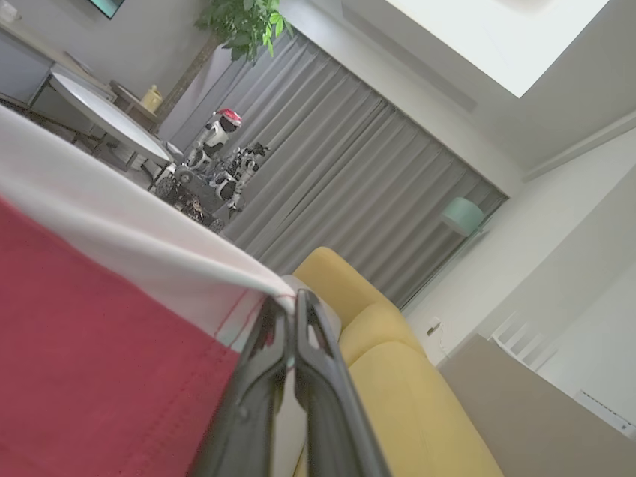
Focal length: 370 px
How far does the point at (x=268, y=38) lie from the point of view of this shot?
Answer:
11.1 feet.
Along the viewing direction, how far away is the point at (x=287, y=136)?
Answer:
12.7 feet.
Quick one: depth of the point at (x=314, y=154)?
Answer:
12.6 feet.
